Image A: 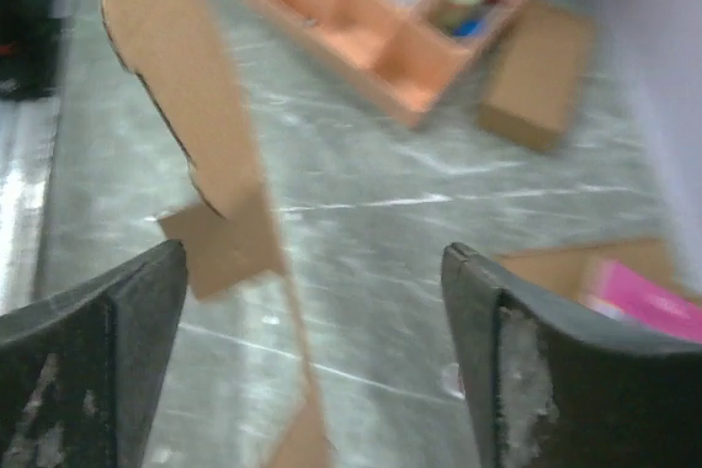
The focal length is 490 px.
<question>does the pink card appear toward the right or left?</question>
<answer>Right</answer>
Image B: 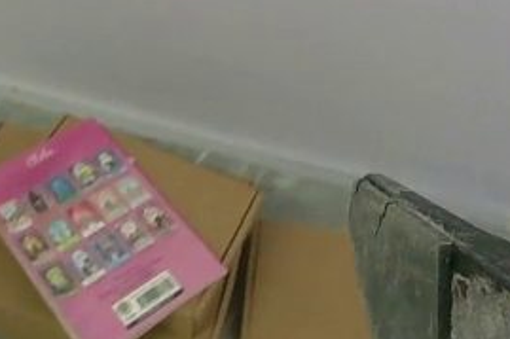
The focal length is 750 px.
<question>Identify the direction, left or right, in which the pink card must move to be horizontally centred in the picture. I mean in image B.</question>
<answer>Right</answer>
